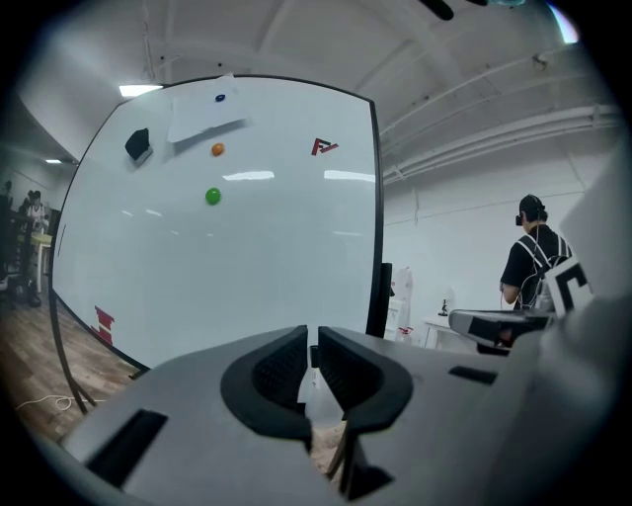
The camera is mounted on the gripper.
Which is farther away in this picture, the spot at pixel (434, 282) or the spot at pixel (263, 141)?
Looks like the spot at pixel (434, 282).
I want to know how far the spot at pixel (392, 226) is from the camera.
8.8 ft.
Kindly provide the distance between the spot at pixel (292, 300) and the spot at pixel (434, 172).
Roughly 10.4 ft in a straight line.
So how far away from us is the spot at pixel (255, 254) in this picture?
0.8 ft or so.
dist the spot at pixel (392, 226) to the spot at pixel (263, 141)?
They're about 9.5 ft apart.
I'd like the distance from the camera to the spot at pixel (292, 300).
0.9 ft or so.
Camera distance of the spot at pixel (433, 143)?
Roughly 6.1 ft from the viewpoint.
